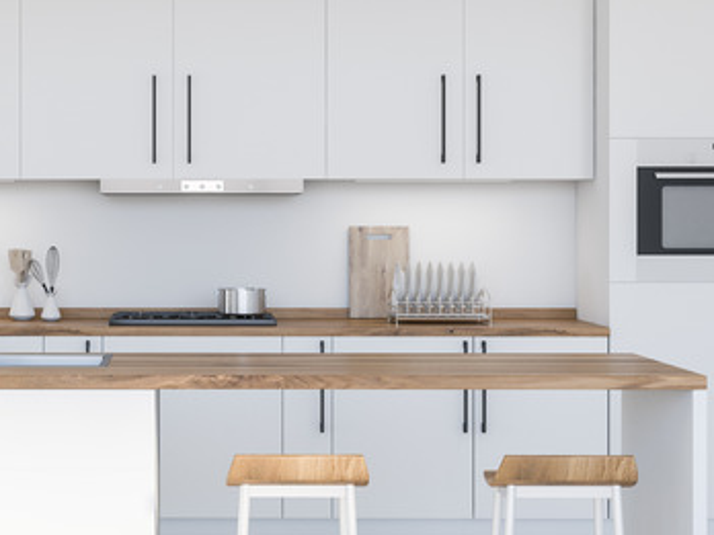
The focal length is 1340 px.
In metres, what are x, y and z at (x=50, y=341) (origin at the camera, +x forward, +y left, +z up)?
(5.22, 1.21, -0.29)

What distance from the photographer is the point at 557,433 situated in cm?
544

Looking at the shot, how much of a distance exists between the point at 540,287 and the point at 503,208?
1.26 ft

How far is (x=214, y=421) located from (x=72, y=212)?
120cm

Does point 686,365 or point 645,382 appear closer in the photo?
point 645,382

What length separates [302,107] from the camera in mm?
5503

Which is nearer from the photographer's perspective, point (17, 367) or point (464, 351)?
point (17, 367)

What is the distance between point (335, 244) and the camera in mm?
5923

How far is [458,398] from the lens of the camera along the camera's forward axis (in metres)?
5.37

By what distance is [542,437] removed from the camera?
5.44 metres

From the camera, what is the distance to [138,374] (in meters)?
3.34

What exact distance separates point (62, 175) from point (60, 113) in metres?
0.25

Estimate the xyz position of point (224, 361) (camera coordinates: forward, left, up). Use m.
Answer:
(3.66, 0.36, -0.26)

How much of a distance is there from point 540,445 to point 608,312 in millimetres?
593

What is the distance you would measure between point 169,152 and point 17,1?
878 millimetres

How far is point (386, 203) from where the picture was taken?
593 centimetres

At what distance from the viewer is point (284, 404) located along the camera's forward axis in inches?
209

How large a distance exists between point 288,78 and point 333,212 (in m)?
0.70

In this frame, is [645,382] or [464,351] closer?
[645,382]

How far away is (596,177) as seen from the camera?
5.64 m

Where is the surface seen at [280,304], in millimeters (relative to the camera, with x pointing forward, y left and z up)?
(5916, 339, -162)
